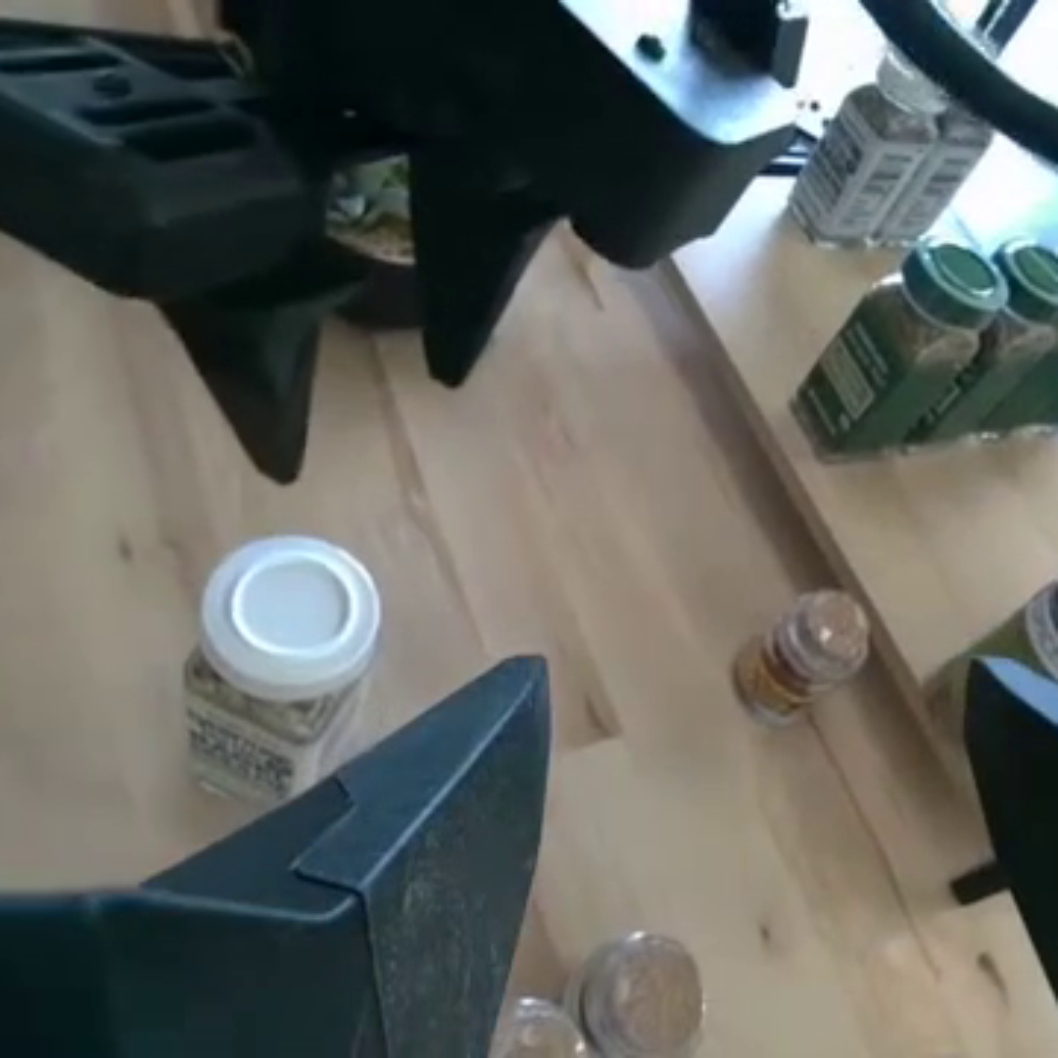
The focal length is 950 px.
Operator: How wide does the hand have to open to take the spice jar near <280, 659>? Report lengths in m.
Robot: Looks like 0.041 m.
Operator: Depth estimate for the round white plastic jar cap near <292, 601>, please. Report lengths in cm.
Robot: Somewhere near 25.1 cm.
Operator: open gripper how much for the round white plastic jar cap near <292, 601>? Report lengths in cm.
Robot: About 4.3 cm across.
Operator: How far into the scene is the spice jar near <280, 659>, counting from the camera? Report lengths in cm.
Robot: 24.1 cm from the camera.
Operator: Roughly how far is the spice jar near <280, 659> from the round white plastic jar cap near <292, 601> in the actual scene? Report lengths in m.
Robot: I get 0.017 m.
